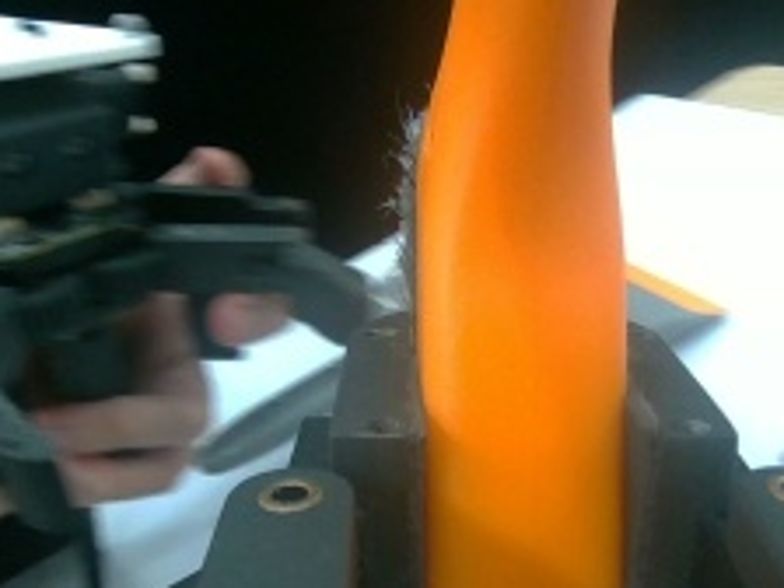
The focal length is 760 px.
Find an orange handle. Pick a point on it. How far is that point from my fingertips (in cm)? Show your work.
Where the fingertips would meet: at (503, 429), depth ≈ 11.2 cm
Orange handle: at (519, 197), depth ≈ 7.3 cm
Forward = object depth - fingertip depth = 7.3 - 11.2 = -3.9 cm
Right of the fingertips ≈ -0.1 cm
Down from the fingertips ≈ -2.4 cm
Distance = sqrt(forward^2 + right^2 + down^2) = sqrt((-3.9)^2 + (-0.1)^2 + (-2.4)^2) = 4.6 cm
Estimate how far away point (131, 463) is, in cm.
26.1
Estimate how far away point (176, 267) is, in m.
0.232
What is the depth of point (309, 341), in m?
0.489
